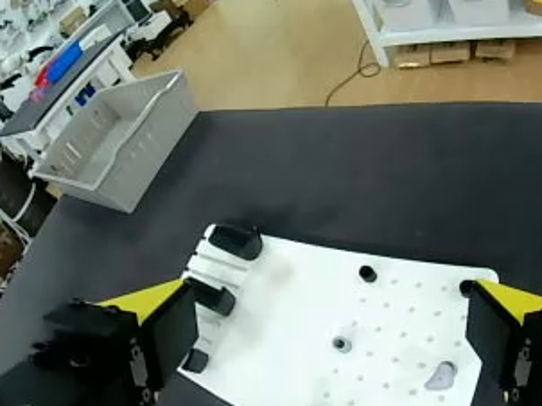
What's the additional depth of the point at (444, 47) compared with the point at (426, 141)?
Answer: Approximately 1166mm.
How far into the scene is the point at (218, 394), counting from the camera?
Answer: Approximately 297mm.
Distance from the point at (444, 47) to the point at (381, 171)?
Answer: Approximately 1504mm.
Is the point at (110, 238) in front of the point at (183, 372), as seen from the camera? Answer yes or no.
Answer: No.
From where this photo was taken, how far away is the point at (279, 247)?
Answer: Approximately 356mm.
